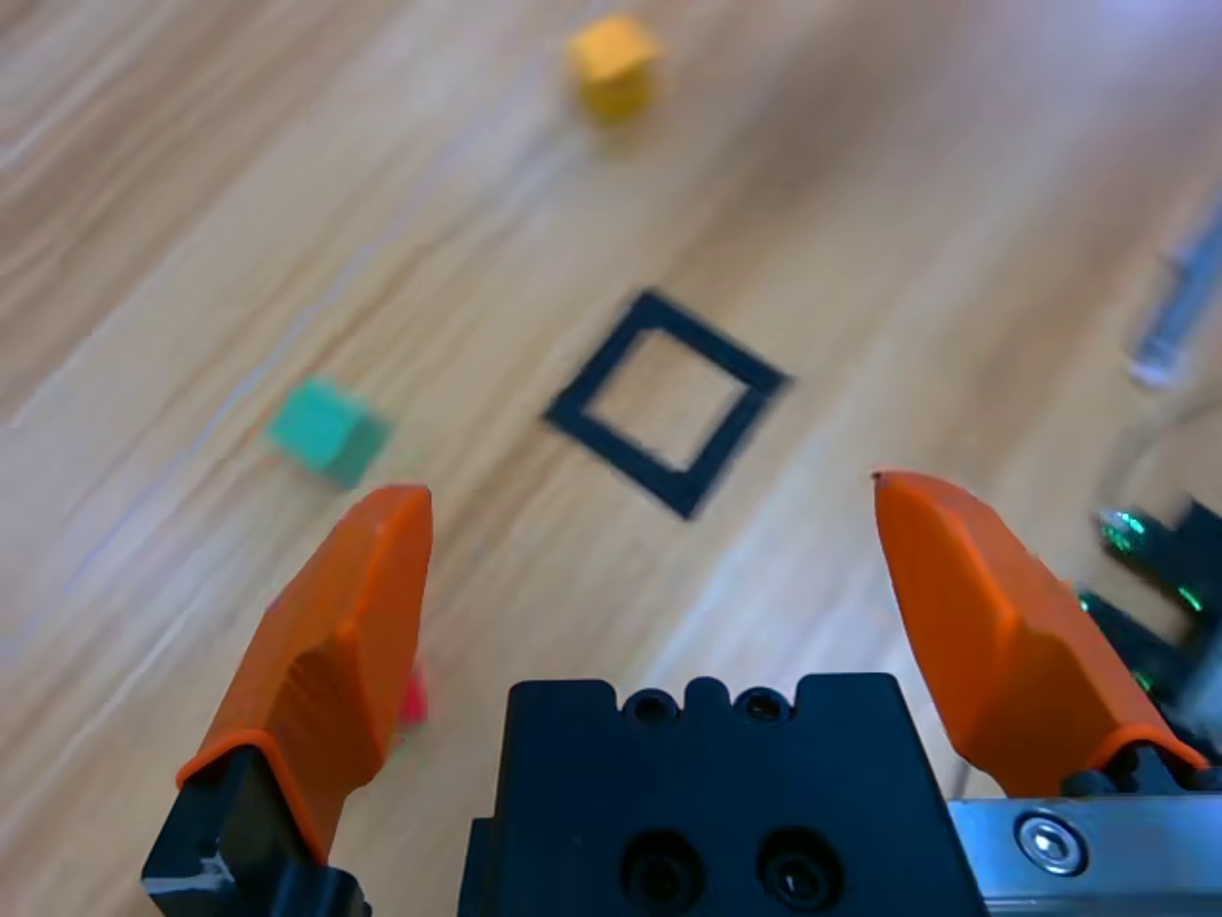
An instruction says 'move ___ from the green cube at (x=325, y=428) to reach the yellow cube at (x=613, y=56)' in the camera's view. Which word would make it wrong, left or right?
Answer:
left
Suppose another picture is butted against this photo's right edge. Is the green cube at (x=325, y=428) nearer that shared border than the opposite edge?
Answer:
no
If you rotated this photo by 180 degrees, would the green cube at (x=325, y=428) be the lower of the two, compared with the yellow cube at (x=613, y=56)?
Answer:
no
